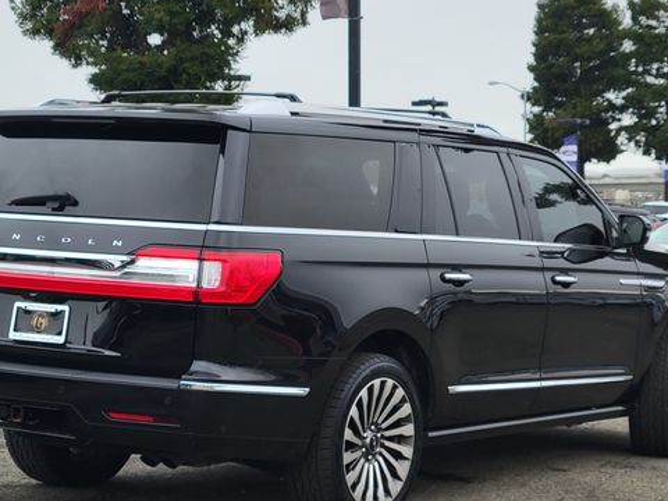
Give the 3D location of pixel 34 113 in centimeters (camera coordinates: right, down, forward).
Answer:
(-128, -59, 586)

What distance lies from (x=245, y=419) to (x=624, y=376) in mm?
3094

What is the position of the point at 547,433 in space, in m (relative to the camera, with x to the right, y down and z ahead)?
(1.39, 1.19, 8.99)

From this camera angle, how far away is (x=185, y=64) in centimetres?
3592

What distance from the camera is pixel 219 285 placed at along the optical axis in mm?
5265

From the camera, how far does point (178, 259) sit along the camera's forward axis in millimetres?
5296

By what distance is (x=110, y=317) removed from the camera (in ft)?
17.6

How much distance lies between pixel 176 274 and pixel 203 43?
104 ft

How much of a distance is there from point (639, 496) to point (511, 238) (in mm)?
1425

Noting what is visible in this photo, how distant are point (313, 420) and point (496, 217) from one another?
1809 mm

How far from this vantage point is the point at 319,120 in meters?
5.91

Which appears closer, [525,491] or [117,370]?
[117,370]

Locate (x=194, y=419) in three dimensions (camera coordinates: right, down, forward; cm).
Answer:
(-53, 64, 521)

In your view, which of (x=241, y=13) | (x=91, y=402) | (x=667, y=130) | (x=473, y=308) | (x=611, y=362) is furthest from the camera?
(x=667, y=130)

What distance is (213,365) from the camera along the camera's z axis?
17.3ft

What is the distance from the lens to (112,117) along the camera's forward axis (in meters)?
5.65

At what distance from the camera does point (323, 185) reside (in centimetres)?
583

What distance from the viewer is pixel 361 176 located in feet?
19.8

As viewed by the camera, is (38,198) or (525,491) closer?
(38,198)

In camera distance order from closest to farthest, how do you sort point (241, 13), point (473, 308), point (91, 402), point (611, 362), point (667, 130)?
point (91, 402), point (473, 308), point (611, 362), point (241, 13), point (667, 130)

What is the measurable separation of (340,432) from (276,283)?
693 mm

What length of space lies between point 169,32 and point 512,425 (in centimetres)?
3102
